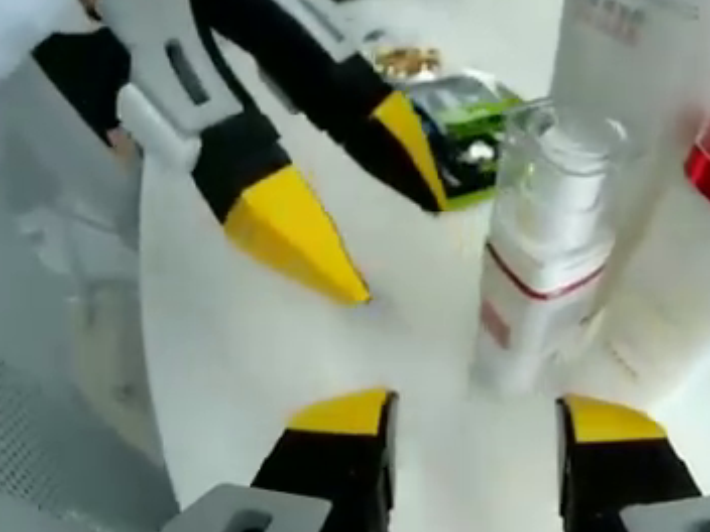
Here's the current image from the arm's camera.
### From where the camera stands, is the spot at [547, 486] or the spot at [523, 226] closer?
The spot at [523, 226].

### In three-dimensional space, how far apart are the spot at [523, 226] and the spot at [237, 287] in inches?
Roughly 6.5 inches.

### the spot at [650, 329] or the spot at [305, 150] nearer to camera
The spot at [650, 329].

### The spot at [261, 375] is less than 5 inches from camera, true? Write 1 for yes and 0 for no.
0

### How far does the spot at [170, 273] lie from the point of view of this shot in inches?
Roughly 9.3 inches.

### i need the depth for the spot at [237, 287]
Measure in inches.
Roughly 8.8 inches.

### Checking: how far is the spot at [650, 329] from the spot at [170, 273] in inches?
Roughly 9.3 inches.

